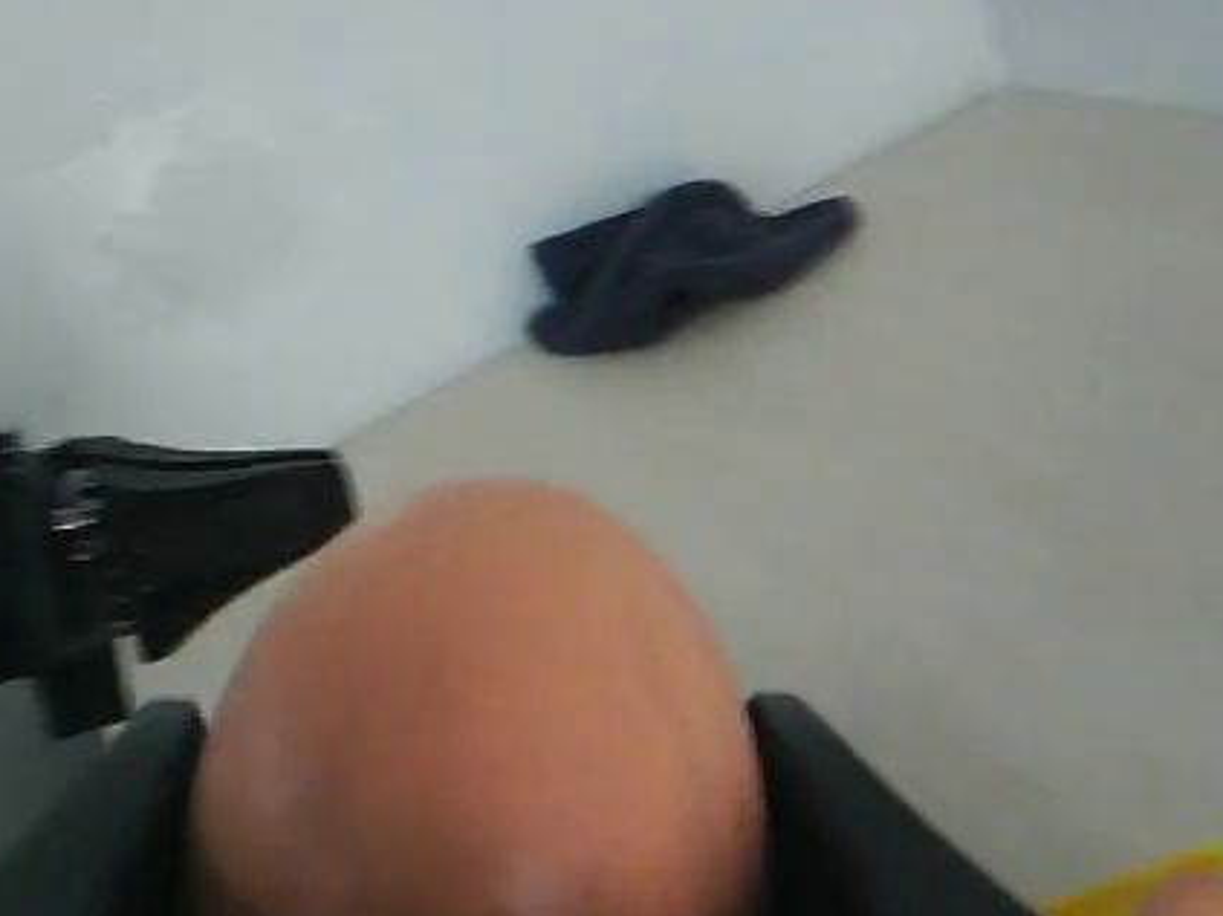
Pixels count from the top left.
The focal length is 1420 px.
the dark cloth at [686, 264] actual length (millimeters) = 211
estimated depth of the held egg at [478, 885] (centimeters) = 8.5
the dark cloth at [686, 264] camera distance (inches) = 33.2
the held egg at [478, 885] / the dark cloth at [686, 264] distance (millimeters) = 776
